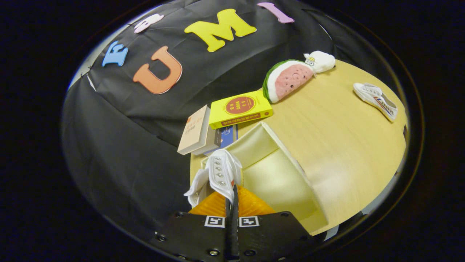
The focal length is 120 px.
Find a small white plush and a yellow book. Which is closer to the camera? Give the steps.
Small white plush: at (315, 60), depth ~ 36.0 cm
Yellow book: at (244, 107), depth ~ 47.1 cm
Depths: 36.0 < 47.1
Answer: small white plush
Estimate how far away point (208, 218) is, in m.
0.063
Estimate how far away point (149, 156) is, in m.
0.663
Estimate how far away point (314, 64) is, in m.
0.376
